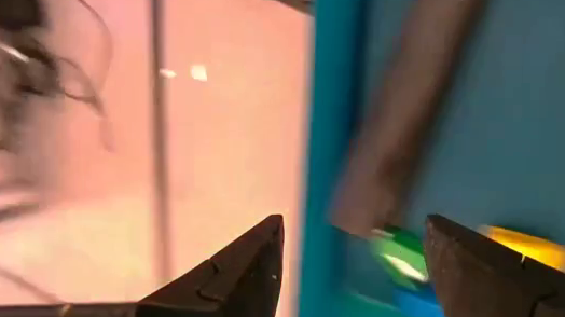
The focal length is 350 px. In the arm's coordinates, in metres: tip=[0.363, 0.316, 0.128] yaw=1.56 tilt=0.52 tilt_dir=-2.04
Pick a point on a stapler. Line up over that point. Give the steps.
Stapler: pixel (408, 128)
Going straight down, the gripper lands at: (426, 171)
Error right in the image ≈ 0.000 m
Error up in the image ≈ 0.028 m
Image right, in the arm's axes = (cos(yaw), sin(yaw)) = (cos(1.56), sin(1.56)) = (0.011, 1.000)
Image up, in the arm's axes = (-sin(yaw), cos(yaw)) = (-1.000, 0.011)
Move = error right × image right + error up × image up = 0.000 × (0.011, 1.000) + 0.028 × (-1.000, 0.011) = (-0.028, 0.000) m
Target = tip + move = (0.363, 0.316) + (-0.028, 0.000) = (0.335, 0.316) m
Length of the move = √((-0.028)² + 0.000²) = 0.028 m
Lined up already (within 0.02 m)? 0.028 ≥ 0.02, so no
